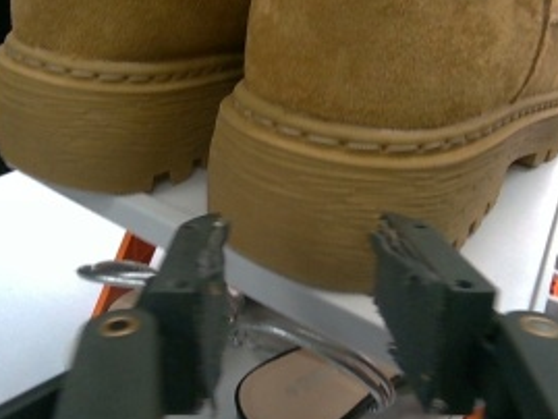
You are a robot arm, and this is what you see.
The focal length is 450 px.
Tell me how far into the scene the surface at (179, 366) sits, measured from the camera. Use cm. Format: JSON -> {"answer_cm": 7.7}
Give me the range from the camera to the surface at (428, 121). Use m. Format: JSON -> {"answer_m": 0.120}
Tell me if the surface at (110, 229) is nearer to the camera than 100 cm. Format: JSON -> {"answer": true}
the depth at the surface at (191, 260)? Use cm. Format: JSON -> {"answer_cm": 8.5}
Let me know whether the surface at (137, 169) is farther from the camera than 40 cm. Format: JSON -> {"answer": false}
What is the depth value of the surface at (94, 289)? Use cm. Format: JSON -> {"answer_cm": 36.3}
